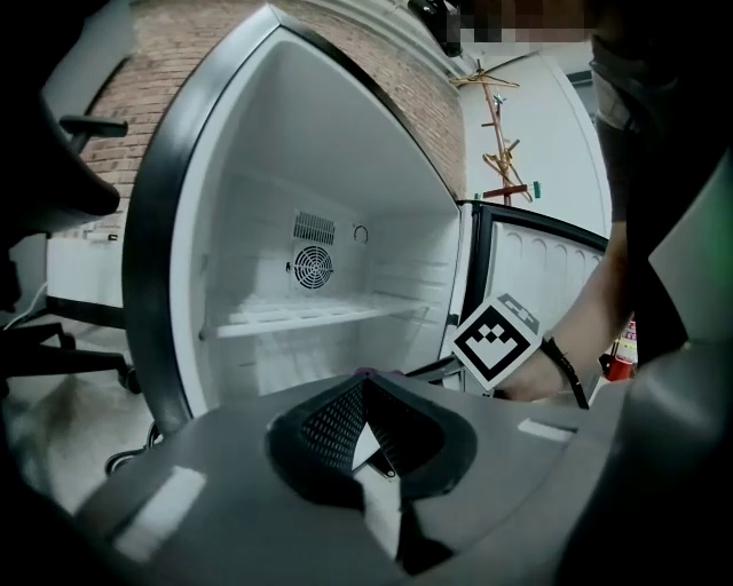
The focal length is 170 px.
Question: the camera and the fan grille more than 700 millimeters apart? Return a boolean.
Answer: false

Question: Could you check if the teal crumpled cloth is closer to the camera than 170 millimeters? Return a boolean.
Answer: no teal crumpled cloth visible

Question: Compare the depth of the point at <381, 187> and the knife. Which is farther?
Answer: not in view

